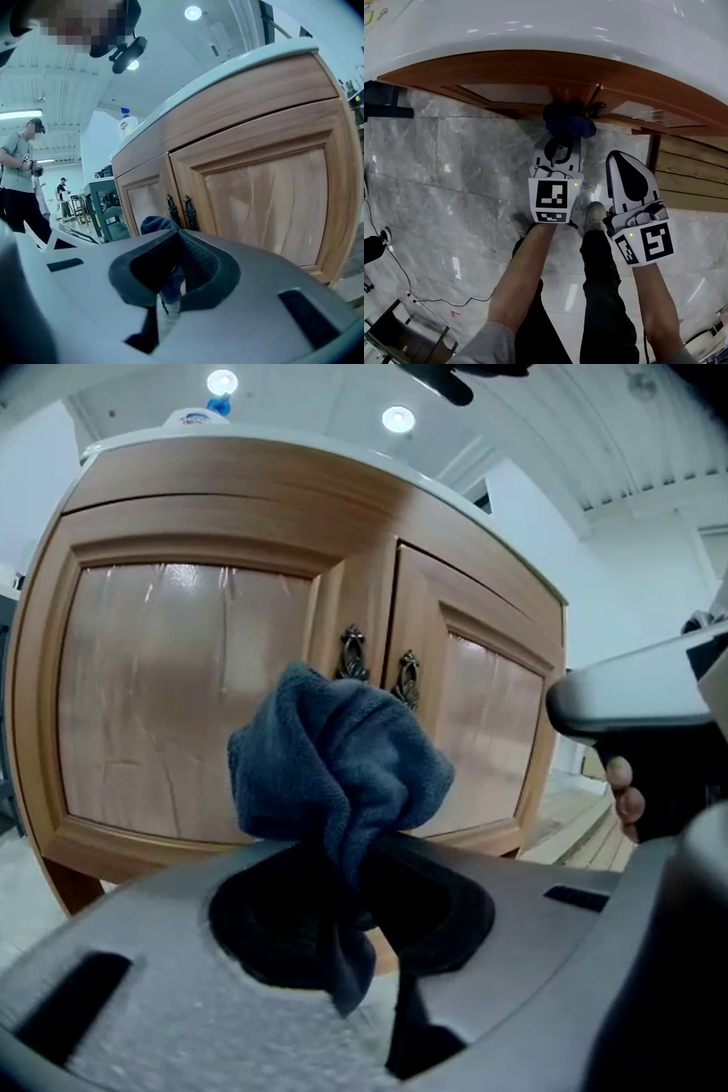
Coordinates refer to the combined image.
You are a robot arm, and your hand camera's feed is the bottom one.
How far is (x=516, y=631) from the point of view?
18.3cm

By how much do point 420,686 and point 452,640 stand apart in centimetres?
5.4

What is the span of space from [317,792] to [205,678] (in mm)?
93

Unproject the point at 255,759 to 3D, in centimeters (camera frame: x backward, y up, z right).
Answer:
(-8.0, -1.3, -4.4)

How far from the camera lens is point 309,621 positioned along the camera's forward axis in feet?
0.39

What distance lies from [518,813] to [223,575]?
0.38 metres

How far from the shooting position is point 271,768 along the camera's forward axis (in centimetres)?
7.9

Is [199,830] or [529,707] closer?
[199,830]

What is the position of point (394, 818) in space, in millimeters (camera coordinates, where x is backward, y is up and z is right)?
(-93, -41, 14)

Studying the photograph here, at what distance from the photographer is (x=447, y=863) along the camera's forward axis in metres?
0.07

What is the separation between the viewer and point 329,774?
0.08 meters

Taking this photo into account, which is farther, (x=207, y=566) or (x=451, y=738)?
(x=451, y=738)

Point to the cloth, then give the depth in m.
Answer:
(339, 768), 0.088 m

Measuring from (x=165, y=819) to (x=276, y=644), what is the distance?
136 millimetres

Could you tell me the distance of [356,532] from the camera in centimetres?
11.4

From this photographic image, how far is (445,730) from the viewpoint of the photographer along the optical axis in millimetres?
171

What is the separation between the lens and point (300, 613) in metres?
0.12
